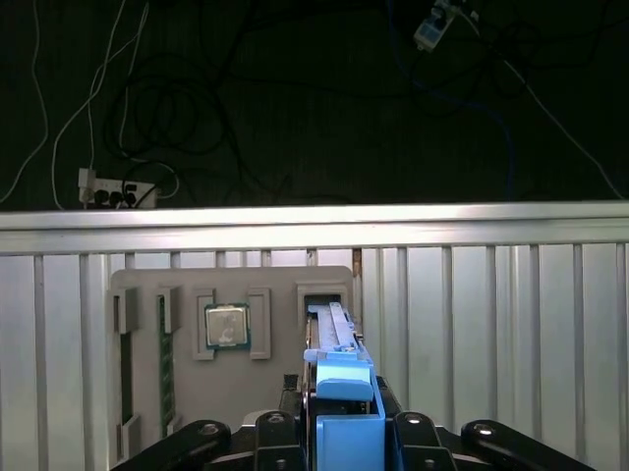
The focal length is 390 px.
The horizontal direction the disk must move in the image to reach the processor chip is left.
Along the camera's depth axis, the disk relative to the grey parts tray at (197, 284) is closer.
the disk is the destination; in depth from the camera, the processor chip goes closer
